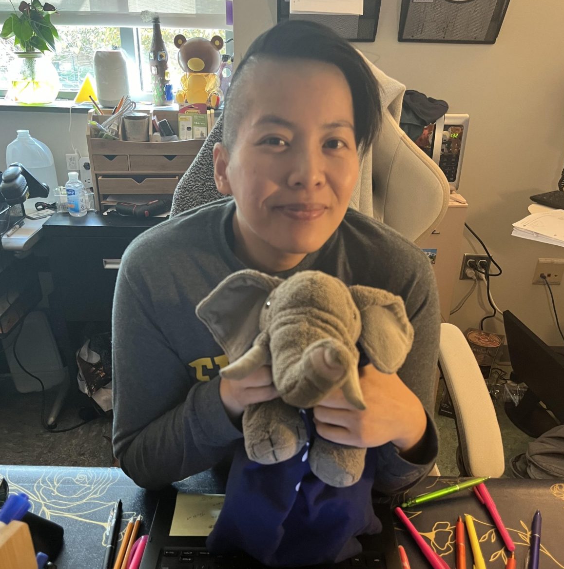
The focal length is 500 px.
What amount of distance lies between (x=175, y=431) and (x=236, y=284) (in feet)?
0.92

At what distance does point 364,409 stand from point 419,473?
249 mm

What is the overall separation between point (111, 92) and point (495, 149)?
4.54 feet

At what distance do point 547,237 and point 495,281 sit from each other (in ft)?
1.92

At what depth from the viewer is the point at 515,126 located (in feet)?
5.58

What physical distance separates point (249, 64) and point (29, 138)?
1.63m

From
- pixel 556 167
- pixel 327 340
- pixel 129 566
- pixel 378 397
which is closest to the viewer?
pixel 327 340

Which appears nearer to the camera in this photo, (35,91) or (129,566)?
(129,566)

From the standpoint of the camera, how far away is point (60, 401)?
1.86 meters

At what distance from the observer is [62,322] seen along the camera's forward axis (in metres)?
1.69

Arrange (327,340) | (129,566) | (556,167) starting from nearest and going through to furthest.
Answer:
(327,340) < (129,566) < (556,167)

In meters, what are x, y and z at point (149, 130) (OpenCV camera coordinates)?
(-0.39, -0.45, 1.45)

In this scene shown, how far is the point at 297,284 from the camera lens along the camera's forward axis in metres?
0.37

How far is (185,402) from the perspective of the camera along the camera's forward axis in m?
0.60

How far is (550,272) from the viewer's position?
6.30 feet

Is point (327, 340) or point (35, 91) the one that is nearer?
point (327, 340)

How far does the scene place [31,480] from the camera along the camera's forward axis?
26.7 inches

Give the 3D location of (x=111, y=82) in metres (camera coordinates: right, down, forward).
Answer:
(-0.61, -0.73, 1.78)

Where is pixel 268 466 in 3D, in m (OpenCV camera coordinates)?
(-0.01, 0.18, 0.48)

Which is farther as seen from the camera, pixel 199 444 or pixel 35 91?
pixel 35 91

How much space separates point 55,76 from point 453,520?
1977 mm

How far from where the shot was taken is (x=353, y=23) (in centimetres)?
154

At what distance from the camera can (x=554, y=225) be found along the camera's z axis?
4.80 ft
